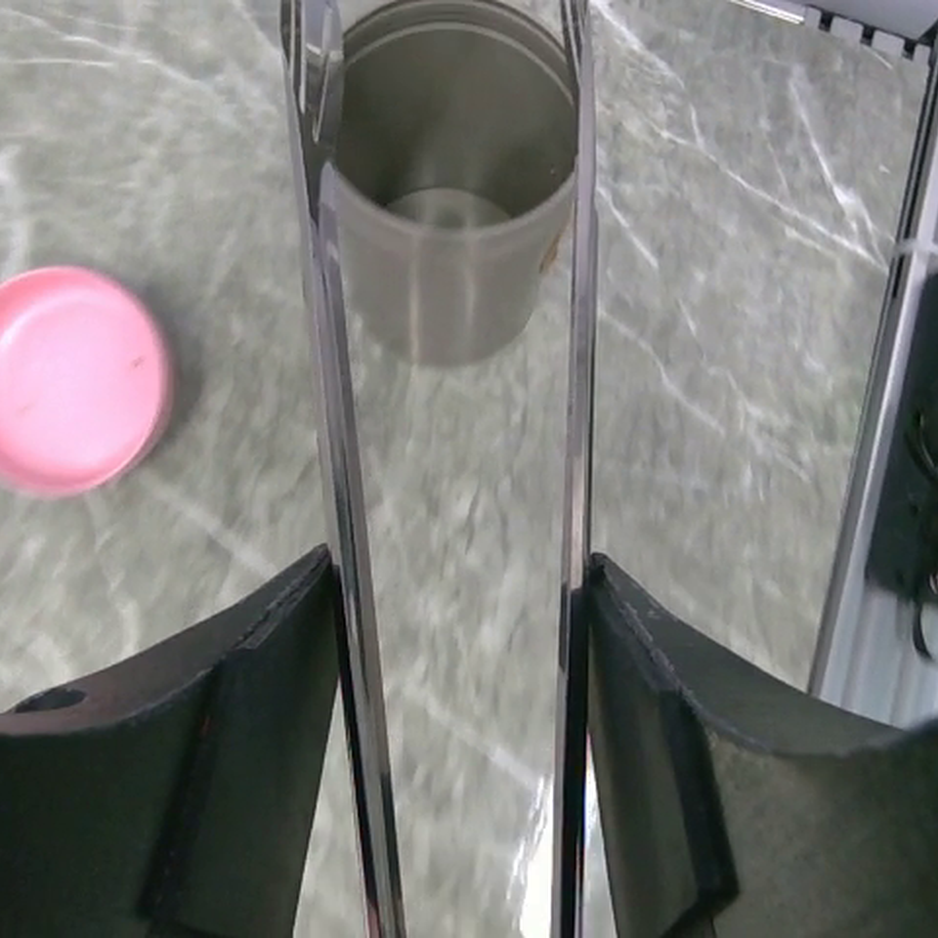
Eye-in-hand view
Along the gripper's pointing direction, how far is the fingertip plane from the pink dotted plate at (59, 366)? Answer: Around 212mm to go.
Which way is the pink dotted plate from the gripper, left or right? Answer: Looks like left.
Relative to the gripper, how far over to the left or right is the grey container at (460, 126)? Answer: I'd say 15mm left.
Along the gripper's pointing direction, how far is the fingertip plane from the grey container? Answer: Estimated 292mm.
